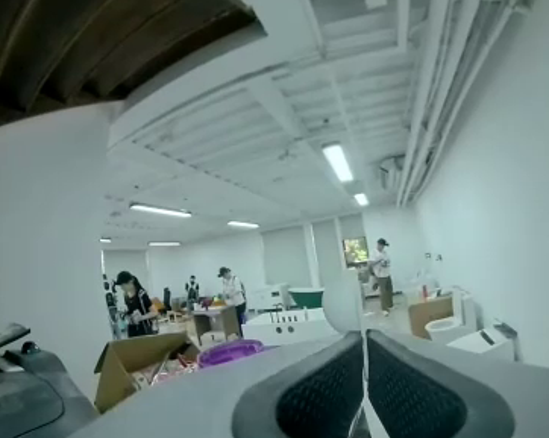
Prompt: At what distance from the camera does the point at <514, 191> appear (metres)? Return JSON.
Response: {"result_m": 1.00}

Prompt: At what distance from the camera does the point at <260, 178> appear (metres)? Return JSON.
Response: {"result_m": 3.84}

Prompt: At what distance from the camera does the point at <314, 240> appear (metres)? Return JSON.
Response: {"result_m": 5.84}

